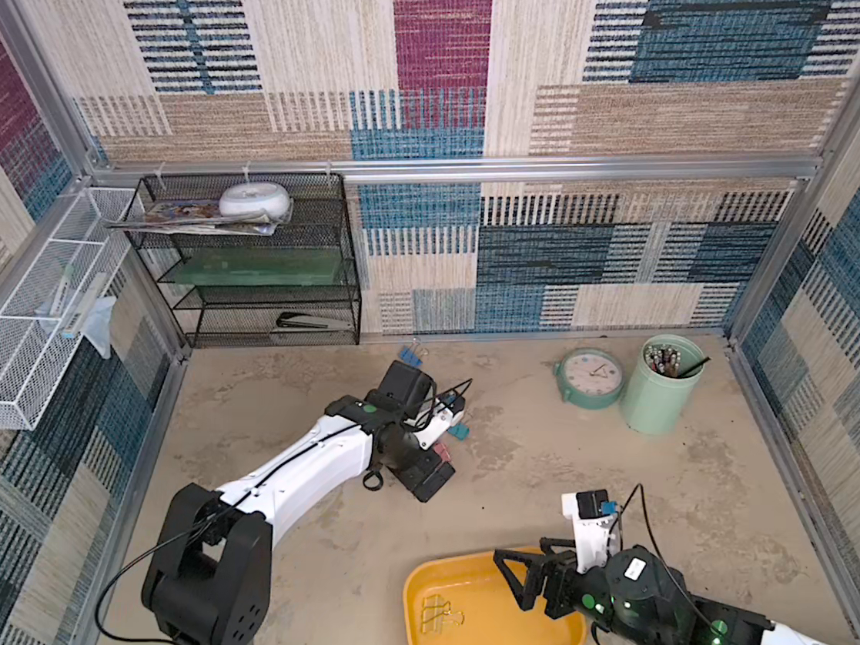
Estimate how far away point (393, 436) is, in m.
0.680
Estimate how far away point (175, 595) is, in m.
0.496
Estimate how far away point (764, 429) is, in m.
1.100
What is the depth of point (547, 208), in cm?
104.5
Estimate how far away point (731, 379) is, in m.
1.167
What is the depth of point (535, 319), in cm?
124.7
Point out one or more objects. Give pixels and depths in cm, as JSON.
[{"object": "magazines on shelf top", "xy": [195, 215], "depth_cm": 93.3}, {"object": "mint green pen cup", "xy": [657, 396], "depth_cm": 99.0}, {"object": "mint green alarm clock", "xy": [585, 379], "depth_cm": 112.5}, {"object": "pens in cup", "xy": [667, 362], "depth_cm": 95.1}, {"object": "white round tape dispenser", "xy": [247, 202], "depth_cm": 90.8}, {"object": "black mesh desk shelf", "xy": [242, 260], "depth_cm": 104.8}]
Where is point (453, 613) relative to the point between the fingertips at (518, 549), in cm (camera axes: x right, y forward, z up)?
-8.0, 10.8, -12.4
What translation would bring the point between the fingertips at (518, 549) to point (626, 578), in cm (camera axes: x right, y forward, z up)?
8.0, -18.4, 2.0
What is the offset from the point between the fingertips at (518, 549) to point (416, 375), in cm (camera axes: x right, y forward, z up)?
-13.2, -1.9, 22.5
